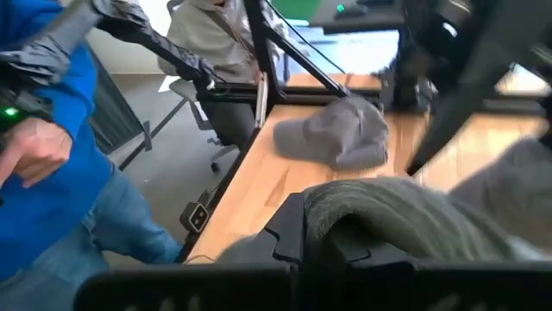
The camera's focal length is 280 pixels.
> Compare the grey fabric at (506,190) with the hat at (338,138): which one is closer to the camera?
The grey fabric
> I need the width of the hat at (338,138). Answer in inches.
6.2 in
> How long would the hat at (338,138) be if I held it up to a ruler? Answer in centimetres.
27.3 cm
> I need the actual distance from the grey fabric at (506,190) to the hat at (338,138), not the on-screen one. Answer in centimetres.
30.4 cm
